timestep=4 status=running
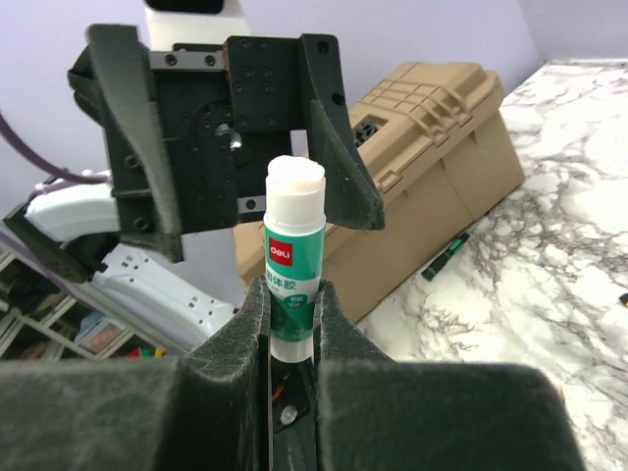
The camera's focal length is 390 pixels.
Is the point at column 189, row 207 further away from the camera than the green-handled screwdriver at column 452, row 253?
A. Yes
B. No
B
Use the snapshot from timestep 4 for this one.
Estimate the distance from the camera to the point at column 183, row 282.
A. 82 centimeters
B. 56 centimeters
B
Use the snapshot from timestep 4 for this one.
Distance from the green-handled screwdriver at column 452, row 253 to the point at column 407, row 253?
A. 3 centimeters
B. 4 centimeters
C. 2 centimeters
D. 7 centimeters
D
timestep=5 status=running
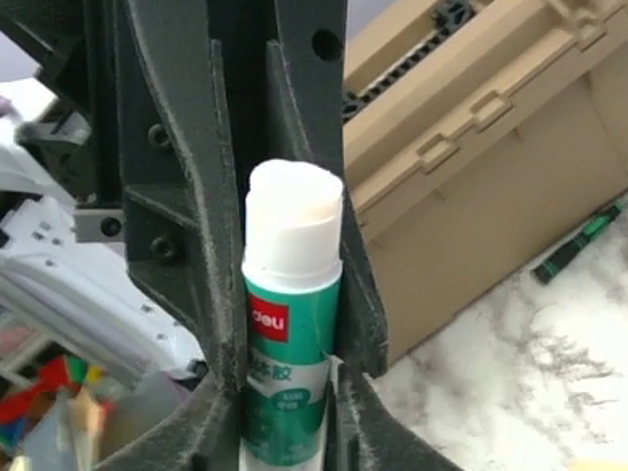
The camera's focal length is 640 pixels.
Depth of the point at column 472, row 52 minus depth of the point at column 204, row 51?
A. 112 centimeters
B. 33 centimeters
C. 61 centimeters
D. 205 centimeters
B
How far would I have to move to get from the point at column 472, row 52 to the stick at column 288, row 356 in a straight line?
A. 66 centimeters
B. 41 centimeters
B
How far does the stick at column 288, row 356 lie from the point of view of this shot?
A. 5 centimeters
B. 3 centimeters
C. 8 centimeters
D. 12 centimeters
D
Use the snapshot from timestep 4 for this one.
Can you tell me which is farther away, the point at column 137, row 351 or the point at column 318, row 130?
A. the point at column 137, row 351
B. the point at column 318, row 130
A
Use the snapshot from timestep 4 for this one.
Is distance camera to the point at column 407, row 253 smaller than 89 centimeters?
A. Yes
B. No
A
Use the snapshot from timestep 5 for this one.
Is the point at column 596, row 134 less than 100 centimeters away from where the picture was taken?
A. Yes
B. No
A
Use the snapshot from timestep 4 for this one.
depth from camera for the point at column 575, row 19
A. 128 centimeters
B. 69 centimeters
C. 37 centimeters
B
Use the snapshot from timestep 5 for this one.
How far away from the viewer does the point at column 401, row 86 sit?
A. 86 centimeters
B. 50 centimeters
B
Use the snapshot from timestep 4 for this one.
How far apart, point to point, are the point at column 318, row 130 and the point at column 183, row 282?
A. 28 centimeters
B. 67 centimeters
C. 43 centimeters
C
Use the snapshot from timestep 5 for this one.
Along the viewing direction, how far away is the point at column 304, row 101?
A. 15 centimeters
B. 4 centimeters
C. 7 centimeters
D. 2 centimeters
A
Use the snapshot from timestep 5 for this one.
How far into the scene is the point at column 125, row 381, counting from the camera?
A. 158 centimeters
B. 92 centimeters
B
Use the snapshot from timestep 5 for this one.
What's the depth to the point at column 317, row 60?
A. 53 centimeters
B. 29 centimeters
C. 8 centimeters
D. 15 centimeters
D
